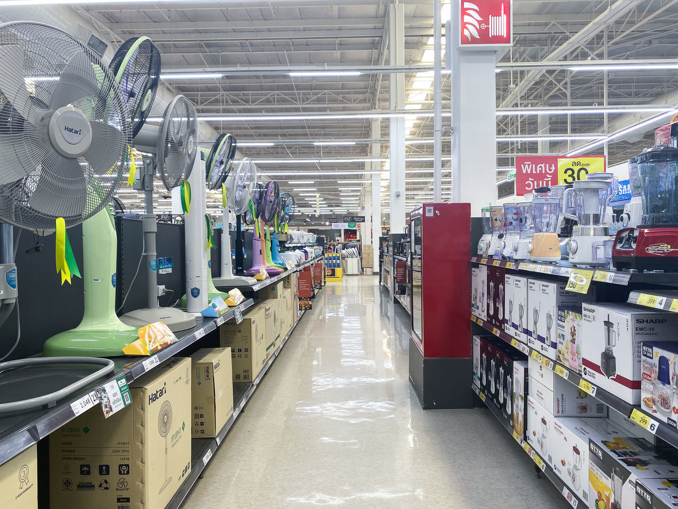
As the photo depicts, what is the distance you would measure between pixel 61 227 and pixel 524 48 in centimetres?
1177

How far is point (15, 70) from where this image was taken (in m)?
1.18

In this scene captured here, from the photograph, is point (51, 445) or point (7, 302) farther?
point (51, 445)

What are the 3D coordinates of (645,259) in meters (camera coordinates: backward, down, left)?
(-1.46, 0.02, -1.02)

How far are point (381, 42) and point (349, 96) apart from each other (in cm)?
350

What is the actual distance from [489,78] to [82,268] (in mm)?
3776

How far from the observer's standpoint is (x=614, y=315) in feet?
5.53

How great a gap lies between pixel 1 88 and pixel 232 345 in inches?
110

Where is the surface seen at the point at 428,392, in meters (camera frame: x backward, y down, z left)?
(-3.56, 1.11, -0.73)

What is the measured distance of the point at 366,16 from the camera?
9750 millimetres

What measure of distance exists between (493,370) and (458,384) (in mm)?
491

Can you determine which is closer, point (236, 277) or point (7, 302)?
point (7, 302)

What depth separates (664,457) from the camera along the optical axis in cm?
169

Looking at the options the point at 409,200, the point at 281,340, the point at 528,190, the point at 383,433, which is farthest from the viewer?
the point at 409,200

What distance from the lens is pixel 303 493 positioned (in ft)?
7.70

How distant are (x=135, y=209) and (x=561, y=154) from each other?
2446 centimetres

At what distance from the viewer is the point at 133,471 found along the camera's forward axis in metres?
1.68

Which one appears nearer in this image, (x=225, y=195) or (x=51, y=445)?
(x=51, y=445)

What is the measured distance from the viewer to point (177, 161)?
2.36 meters

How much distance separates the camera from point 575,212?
2414 millimetres

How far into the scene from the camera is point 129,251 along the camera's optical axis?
270cm

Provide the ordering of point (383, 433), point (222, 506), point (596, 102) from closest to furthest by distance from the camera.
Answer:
point (222, 506) < point (383, 433) < point (596, 102)

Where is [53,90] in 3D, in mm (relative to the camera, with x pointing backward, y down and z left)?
(-1303, -484, 845)
